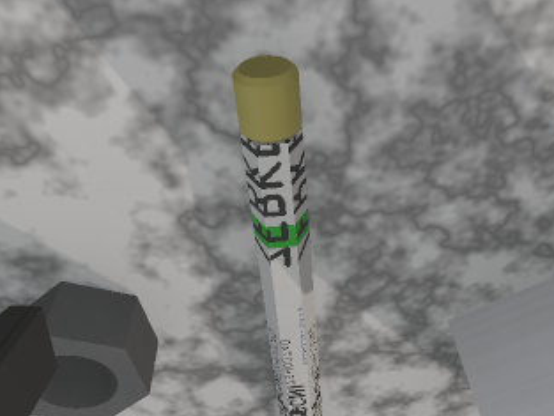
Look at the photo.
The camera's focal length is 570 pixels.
larger camera distance the spot at (66, 372) or the pencil at (282, 232): spot at (66, 372)
which farther the nut at (101, 338) or the spot at (176, 22): nut at (101, 338)
depth to the spot at (533, 254) (cm): 11.9
